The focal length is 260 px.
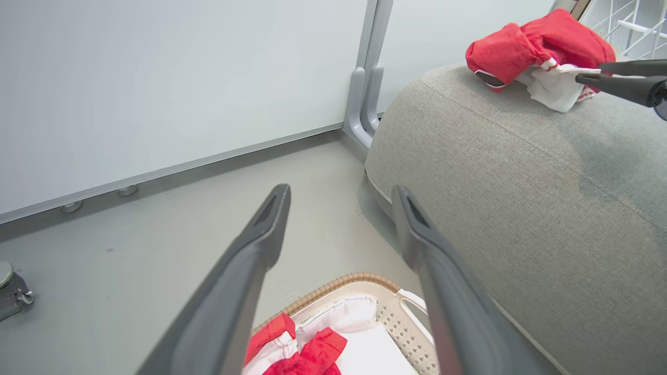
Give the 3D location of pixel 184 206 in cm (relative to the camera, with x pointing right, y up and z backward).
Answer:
(-34.8, -1.9, -57.9)

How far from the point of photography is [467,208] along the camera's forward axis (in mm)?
375

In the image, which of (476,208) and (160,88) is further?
(160,88)

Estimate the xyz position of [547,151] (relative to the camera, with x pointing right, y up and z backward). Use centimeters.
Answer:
(26.6, 5.8, -30.4)

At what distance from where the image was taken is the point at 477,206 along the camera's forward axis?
36.1 cm

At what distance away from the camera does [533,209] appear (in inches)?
12.12

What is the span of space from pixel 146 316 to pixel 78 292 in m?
0.137

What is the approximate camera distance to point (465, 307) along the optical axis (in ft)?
0.207

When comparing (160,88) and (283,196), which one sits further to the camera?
(160,88)

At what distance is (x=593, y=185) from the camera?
0.899ft

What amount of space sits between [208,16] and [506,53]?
18.25 inches

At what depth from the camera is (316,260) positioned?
540 millimetres

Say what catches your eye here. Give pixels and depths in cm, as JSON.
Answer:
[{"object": "basket", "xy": [359, 277], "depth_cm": 36.8}]

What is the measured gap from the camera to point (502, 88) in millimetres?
366

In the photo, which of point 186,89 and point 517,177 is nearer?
point 517,177

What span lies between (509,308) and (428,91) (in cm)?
35.9

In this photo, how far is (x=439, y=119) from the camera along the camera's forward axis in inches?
15.21

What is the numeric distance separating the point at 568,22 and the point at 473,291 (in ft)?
1.367
